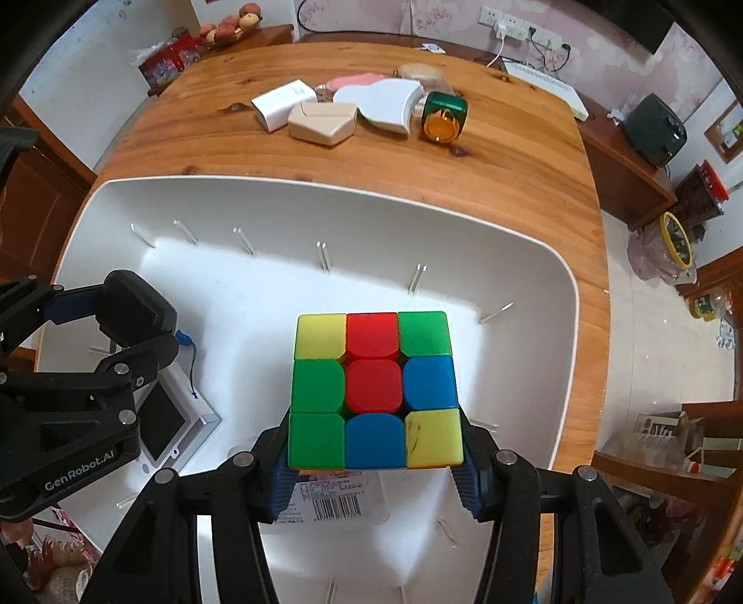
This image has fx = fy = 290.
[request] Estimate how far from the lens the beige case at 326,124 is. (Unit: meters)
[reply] About 0.189 m.
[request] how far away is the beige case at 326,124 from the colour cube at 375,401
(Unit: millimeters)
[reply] About 219 mm.
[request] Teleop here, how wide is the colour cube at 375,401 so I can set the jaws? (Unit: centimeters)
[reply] About 5.2 cm.
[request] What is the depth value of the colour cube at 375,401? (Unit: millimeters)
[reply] About 85 mm.
